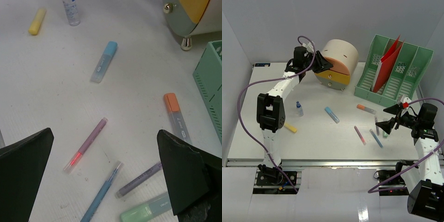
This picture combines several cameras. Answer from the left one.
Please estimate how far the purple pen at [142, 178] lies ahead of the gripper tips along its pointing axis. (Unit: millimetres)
approximately 23mm

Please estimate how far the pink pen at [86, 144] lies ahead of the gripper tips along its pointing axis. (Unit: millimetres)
approximately 81mm

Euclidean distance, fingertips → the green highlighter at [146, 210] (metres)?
approximately 0.18m

